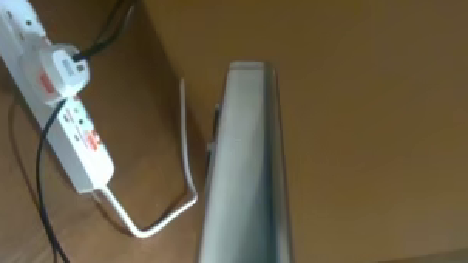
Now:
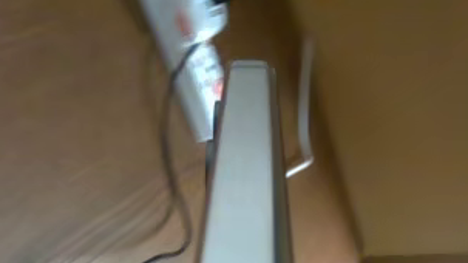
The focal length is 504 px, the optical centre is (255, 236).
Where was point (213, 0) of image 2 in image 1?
[74, 57]
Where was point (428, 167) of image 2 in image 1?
[312, 191]
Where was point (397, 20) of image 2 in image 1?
[264, 59]
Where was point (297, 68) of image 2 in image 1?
[175, 110]
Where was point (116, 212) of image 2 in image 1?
out of view
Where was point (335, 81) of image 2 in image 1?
[215, 118]
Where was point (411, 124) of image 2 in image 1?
[290, 153]
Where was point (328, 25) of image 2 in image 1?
[200, 66]
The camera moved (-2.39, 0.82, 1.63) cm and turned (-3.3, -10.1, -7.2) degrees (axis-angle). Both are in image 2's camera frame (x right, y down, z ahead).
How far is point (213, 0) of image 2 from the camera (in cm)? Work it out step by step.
Same point in image 1: (74, 57)
Lens distortion: small
Without the rotation = (74, 57) rotated by (3.3, 10.1, 7.2) degrees = (191, 16)
Parallax in x = 191 - 213 = -22 px
Pixels from centre = 191 - 255 = -64 px
Depth = (focal length * move right - pixels from centre * move ahead) / parallax = (504 * (-2.39) - (-64) * 1.63) / (-22) = (-1204.56 - (-104.32)) / (-22) = -1100.24 / (-22) = 50.0 cm
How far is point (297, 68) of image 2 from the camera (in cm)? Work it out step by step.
Same point in image 1: (175, 110)
Lens distortion: small
Without the rotation = (175, 110) rotated by (3.3, 10.1, 7.2) degrees = (282, 76)
Parallax in x = 282 - 297 = -15 px
Pixels from centre = 282 - 255 = 27 px
Depth = (focal length * move right - pixels from centre * move ahead) / parallax = (504 * (-2.39) - 27 * 1.63) / (-15) = (-1204.56 - 44.01) / (-15) = -1248.57 / (-15) = 83.2 cm
